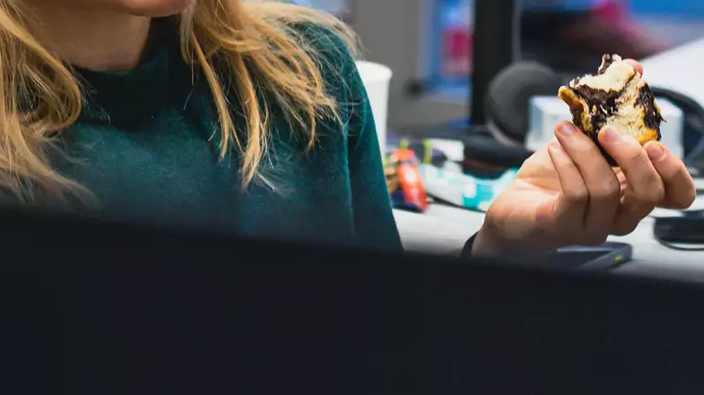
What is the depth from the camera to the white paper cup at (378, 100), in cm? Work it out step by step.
Opposite edges: (357, 60), (384, 156)
Actual span parallel to the image plane: about 6.2 cm
Span in pixels = sqrt((384 - 357)^2 + (156 - 60)^2) = 100 px
Focal length: about 5490 px
Distance = focal length * actual span / span in pixels = 5490 * 6.2 / 100 = 340.4 cm
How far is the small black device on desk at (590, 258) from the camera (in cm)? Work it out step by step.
Opposite edges: (549, 263), (632, 253)
Actual span parallel to the image plane: about 5.0 cm
Span in pixels = sqrt((632 - 549)^2 + (263 - 253)^2) = 84 px
Distance = focal length * actual span / span in pixels = 5490 * 5.0 / 84 = 326.8 cm
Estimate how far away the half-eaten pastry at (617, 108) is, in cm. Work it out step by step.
Opposite edges: (603, 55), (658, 141)
Actual span parallel to the image plane: about 5.6 cm
Span in pixels = sqrt((658 - 603)^2 + (141 - 55)^2) = 102 px
Distance = focal length * actual span / span in pixels = 5490 * 5.6 / 102 = 301.4 cm
